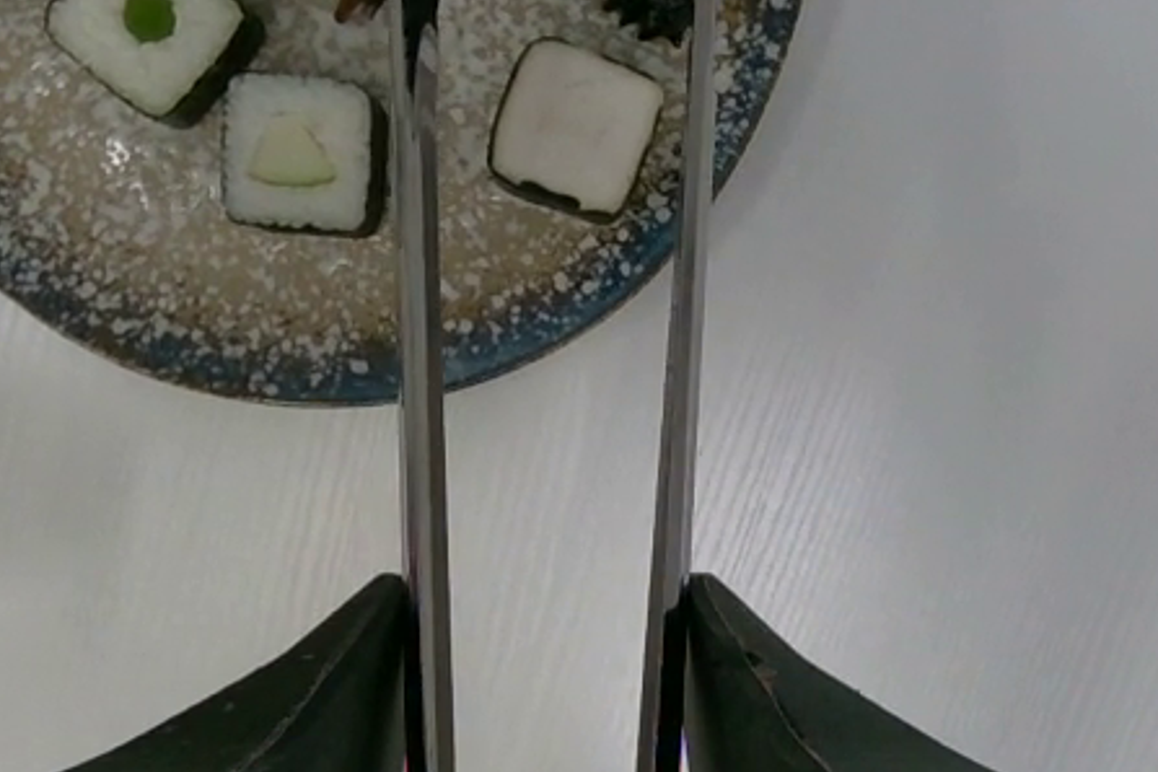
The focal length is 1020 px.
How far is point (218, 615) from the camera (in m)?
0.33
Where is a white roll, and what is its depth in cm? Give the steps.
Location: (576, 128)
Edges: (544, 203), (601, 56)
Size in pixels = √((601 − 544)² + (203 − 56)²) = 158 px
Physical size ≈ 4.1 cm
Distance from the camera = focal length × physical size ÷ size in pixels = 1020 × 4.1 ÷ 158 = 26.5 cm
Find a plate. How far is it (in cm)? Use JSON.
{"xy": [53, 187], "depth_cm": 29.6}
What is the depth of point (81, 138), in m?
0.29
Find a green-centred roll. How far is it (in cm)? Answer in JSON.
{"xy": [148, 14], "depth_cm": 26.7}
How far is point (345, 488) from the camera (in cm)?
31.9
